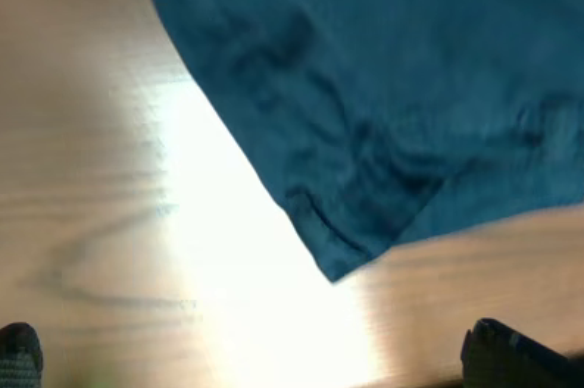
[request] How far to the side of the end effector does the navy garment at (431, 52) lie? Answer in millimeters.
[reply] 77 right
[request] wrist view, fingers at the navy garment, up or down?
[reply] up
